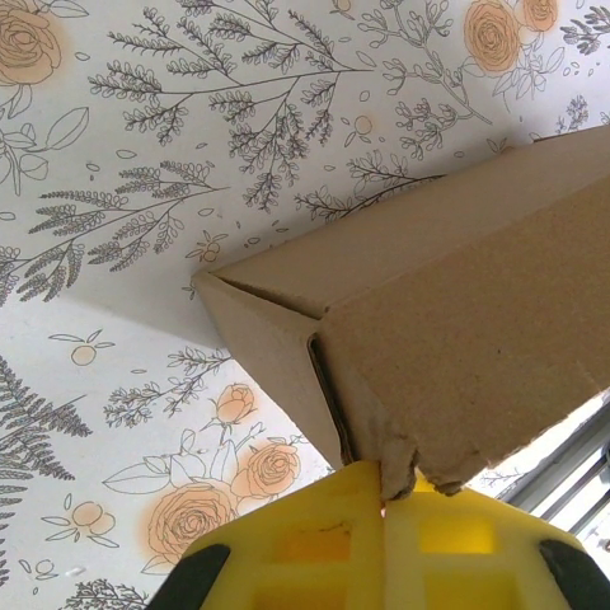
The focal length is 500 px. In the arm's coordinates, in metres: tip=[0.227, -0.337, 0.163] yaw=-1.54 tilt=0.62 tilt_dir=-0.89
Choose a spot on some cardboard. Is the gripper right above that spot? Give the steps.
Cardboard: pixel (431, 329)
Spot straight below the gripper: (330, 444)
Gap right in the picture: about 0.007 m
Gap up in the picture: about 0.031 m
Picture right, in the arm's axes = (cos(yaw), sin(yaw)) = (cos(-1.54), sin(-1.54)) = (0.031, -1.000)
Picture up, in the arm's axes = (-sin(yaw), cos(yaw)) = (1.000, 0.031)
Move = gap right * picture right + gap up * picture up = 0.007 * (0.031, -1.000) + 0.031 * (1.000, 0.031) = (0.031, -0.006) m
New position = tip + move = (0.227, -0.337) + (0.031, -0.006) = (0.258, -0.343) m
Distance to move = sqrt(0.031^2 + (-0.006)^2) = 0.032 m
Lined up (within 0.02 m)? 0.032 >= 0.02, so no
